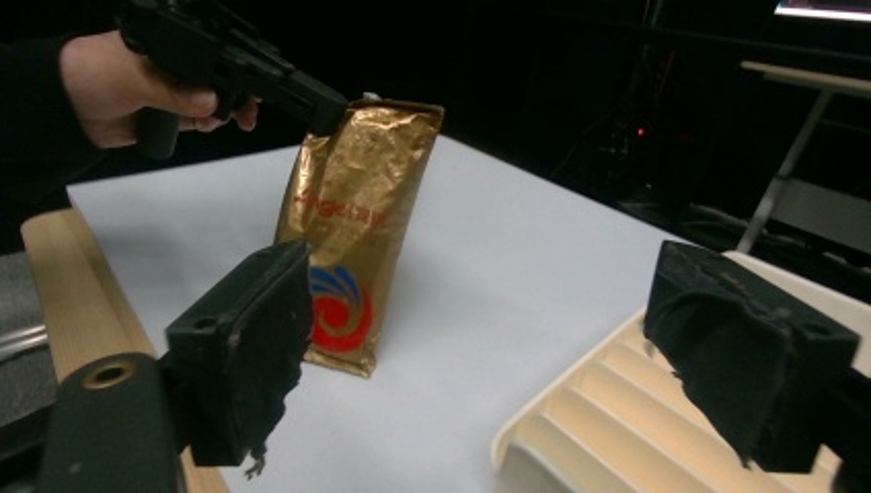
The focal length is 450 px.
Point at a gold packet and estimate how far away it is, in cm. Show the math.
Pixel: (358, 167)
Edge pixels: (308, 359), (379, 100)
Span in pixels = sqrt((379 - 308)**2 + (359 - 100)**2) = 269 px
Actual span ~ 18.2 cm
Depth = focal length * actual span / span in pixels = 450 * 18.2 / 269 = 30.4 cm
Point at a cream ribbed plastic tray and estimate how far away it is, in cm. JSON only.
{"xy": [613, 436], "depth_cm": 20.8}
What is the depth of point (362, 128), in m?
0.293
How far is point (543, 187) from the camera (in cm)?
59.8
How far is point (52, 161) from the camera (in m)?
0.296
